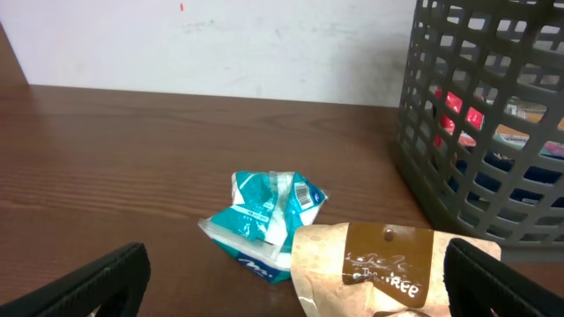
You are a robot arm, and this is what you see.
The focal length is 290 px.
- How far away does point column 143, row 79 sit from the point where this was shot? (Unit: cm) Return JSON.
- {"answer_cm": 60.8}
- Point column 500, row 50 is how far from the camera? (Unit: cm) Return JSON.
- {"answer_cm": 20.0}
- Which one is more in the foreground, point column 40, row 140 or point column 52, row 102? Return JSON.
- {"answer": "point column 40, row 140"}
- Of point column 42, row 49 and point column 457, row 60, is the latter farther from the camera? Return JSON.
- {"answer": false}
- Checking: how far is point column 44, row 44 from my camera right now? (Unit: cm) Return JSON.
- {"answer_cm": 58.0}
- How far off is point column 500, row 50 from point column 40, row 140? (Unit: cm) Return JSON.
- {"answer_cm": 58.5}
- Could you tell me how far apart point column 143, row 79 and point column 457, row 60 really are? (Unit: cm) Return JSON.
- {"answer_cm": 58.4}
